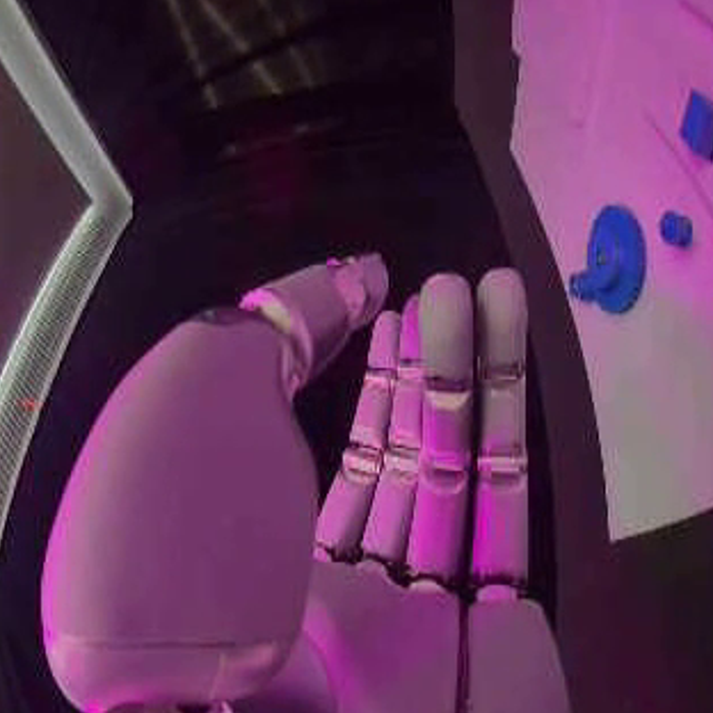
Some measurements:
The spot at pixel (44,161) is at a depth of 82.2 cm.
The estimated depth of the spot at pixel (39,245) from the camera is 84.6 cm.
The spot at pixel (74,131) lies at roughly 89.7 cm from the camera.
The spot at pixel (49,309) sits 85.4 cm from the camera.
